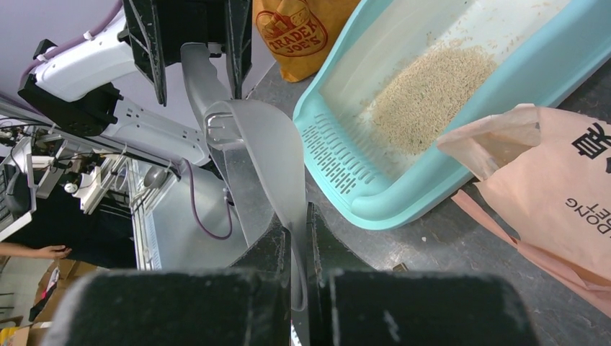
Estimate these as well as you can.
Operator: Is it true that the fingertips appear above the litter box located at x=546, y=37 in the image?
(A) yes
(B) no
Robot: (B) no
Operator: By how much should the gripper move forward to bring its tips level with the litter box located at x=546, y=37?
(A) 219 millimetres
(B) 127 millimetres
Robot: (A) 219 millimetres
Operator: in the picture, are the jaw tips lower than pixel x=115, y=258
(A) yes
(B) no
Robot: (B) no
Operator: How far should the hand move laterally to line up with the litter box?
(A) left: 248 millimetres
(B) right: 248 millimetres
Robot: (B) right: 248 millimetres
